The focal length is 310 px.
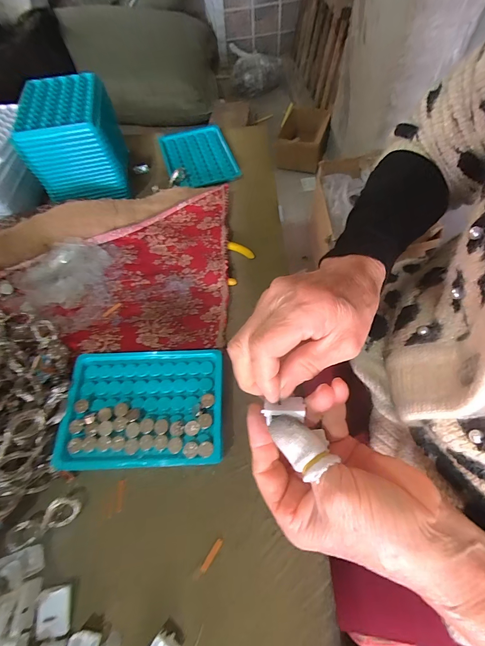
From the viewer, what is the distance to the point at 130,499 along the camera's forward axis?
0.248m

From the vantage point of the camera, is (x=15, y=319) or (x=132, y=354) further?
(x=15, y=319)

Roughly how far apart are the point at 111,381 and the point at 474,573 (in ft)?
0.903

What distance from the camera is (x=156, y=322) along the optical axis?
1.043 feet

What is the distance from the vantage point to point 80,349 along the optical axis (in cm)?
30.2

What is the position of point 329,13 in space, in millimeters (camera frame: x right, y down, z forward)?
(436, -1546, 1549)

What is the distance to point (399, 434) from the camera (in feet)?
0.884

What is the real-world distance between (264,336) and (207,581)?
0.594 feet

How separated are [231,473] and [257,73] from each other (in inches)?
99.90

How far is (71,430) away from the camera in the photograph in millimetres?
252

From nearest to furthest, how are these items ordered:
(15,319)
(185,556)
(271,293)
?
(271,293)
(185,556)
(15,319)

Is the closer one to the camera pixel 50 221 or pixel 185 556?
pixel 185 556

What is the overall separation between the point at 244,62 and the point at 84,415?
9.271ft

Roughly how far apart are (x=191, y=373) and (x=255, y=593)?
16.4 centimetres

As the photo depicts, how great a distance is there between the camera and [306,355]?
203 millimetres

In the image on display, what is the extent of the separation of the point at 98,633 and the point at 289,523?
0.502 ft

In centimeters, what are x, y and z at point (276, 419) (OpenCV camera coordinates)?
(2.2, 6.2, 19.9)

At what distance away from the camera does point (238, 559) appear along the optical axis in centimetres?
22.4

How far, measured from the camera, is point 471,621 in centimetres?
15.8

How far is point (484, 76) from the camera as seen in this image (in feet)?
0.719

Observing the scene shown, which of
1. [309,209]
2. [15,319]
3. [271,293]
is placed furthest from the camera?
[309,209]

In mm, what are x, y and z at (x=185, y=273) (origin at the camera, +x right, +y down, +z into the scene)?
(-64, -55, 348)

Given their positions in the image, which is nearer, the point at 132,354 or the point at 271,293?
the point at 271,293
